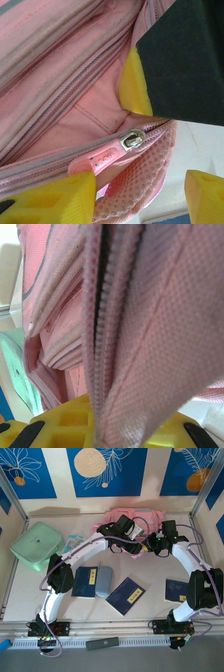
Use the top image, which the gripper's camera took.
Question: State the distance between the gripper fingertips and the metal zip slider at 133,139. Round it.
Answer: The Euclidean distance from the gripper fingertips to the metal zip slider at 133,139 is 2 centimeters.

